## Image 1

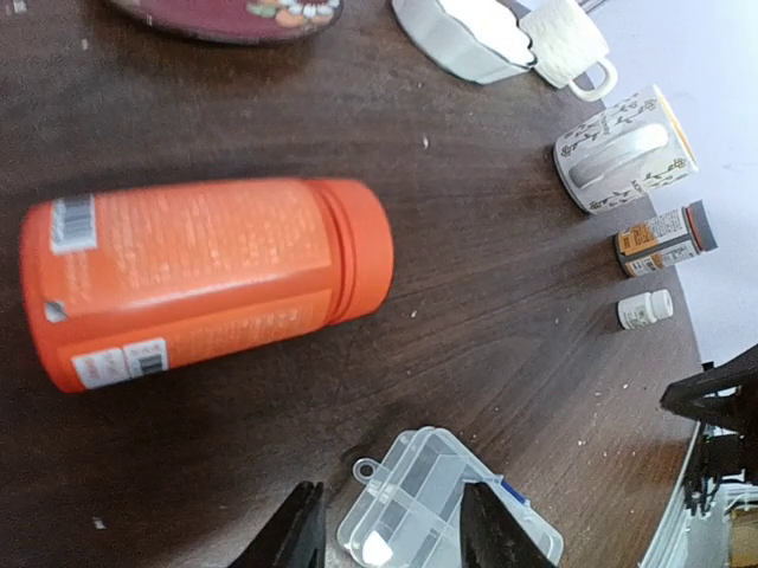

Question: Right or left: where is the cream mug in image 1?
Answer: right

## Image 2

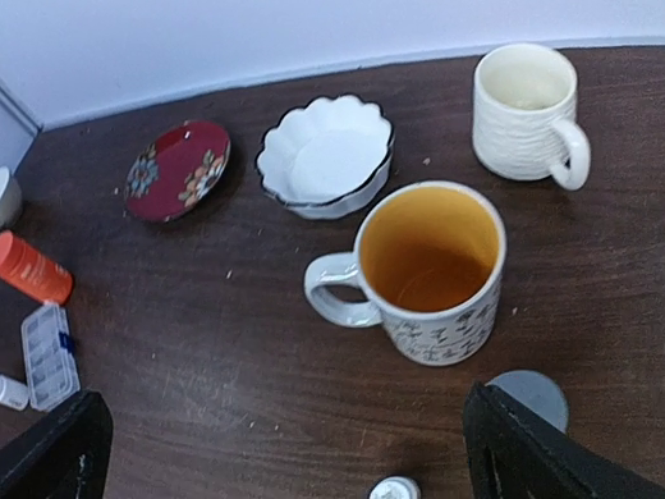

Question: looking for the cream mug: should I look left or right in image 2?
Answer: right

